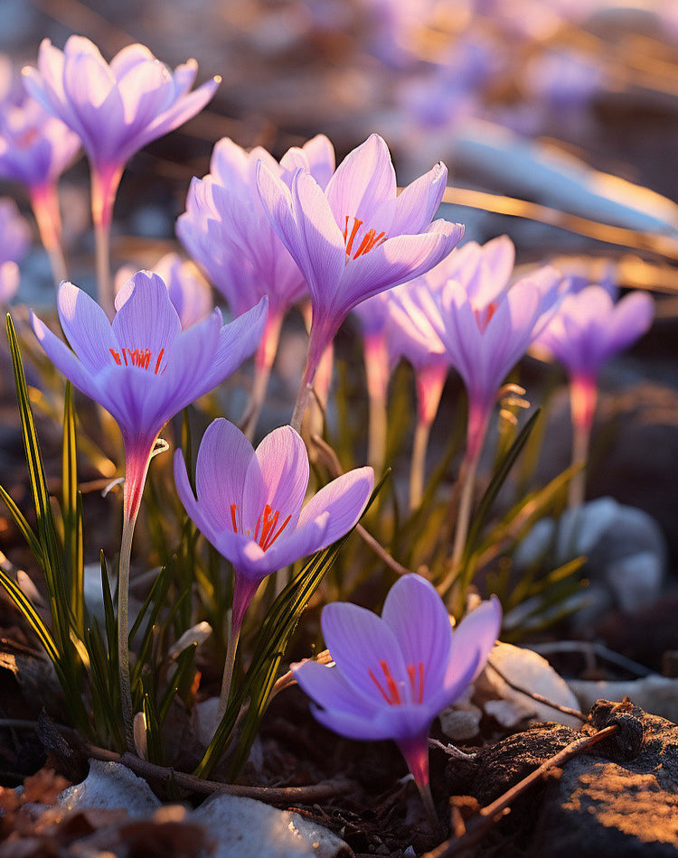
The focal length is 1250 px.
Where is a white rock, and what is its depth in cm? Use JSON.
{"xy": [111, 790], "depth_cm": 29.8}
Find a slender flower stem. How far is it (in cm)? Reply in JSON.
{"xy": [125, 630], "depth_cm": 29.3}
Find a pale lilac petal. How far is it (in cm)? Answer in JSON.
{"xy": [396, 263], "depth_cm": 27.9}
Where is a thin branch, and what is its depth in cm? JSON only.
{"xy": [222, 788], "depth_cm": 29.4}
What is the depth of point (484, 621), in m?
0.261
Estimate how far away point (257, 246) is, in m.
0.315
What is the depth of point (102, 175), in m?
0.369
